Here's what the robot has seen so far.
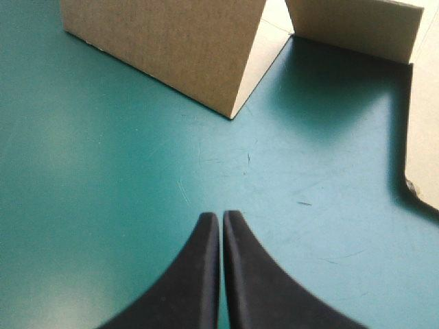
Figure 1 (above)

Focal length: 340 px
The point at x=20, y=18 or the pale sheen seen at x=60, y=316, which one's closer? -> Closer: the pale sheen seen at x=60, y=316
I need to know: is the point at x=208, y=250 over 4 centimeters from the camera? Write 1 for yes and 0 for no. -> 1
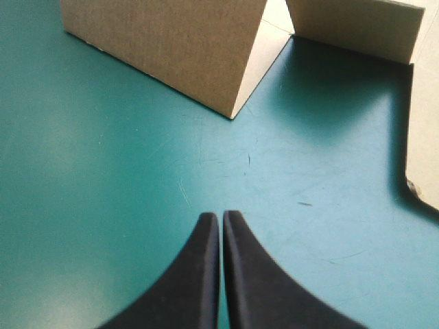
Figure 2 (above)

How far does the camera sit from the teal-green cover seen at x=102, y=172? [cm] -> It's roughly 25.3 centimeters from the lens.
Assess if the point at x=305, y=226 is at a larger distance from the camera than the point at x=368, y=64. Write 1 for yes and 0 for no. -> 0
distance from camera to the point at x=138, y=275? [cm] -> 22.1 centimeters.
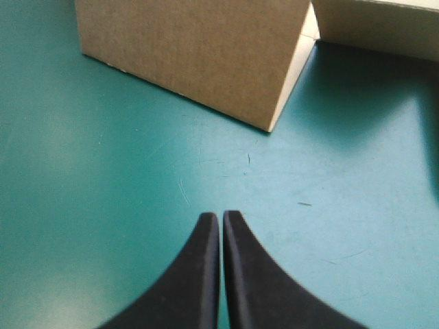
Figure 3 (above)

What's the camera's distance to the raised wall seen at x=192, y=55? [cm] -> About 25.0 centimeters from the camera.
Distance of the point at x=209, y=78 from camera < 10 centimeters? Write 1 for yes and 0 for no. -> 0
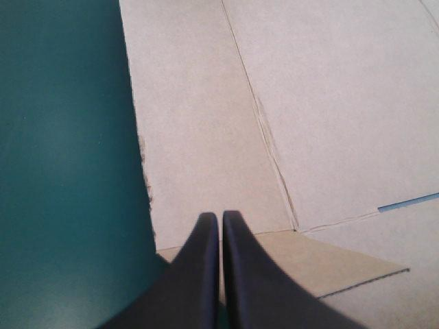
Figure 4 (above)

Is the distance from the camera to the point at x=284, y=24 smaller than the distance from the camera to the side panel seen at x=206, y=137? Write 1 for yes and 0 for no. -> 0
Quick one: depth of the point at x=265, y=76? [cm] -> About 28.9 centimeters from the camera.
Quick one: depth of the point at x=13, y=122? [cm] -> It's about 27.3 centimeters away.
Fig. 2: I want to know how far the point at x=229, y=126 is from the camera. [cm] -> That's 26.9 centimeters.
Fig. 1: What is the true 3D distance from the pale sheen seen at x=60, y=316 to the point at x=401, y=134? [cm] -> Just about 26.8 centimeters.
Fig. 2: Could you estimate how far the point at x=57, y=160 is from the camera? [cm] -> Its depth is about 25.8 centimeters.
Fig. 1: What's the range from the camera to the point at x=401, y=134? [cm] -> That's 26.2 centimeters.
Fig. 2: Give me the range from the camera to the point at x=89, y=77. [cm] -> 29.1 centimeters, roughly.
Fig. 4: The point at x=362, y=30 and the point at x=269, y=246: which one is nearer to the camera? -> Going with the point at x=269, y=246.
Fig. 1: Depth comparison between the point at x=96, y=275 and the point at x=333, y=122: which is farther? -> It's the point at x=333, y=122.
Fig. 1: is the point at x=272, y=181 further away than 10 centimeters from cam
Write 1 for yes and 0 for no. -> 1
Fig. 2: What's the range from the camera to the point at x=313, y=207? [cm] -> It's roughly 23.9 centimeters from the lens.
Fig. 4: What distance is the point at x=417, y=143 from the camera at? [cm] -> Looks like 25.9 centimeters.
